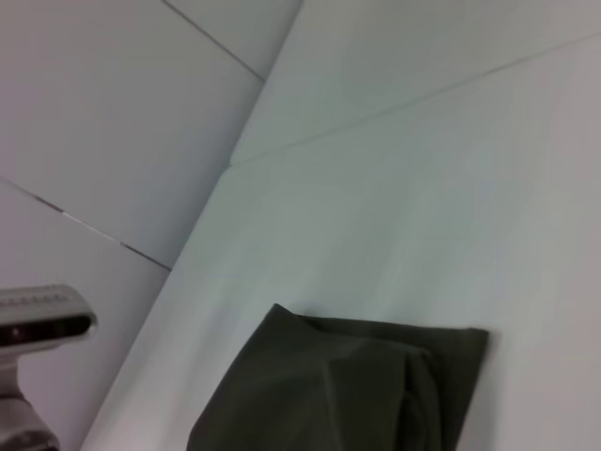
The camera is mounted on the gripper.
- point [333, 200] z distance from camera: 25.5 inches.
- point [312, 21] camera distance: 41.9 inches.
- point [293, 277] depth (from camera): 24.8 inches.
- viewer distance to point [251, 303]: 26.5 inches.
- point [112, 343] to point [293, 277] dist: 18.8 inches.
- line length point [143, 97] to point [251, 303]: 20.0 inches.
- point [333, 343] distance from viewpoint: 18.1 inches.
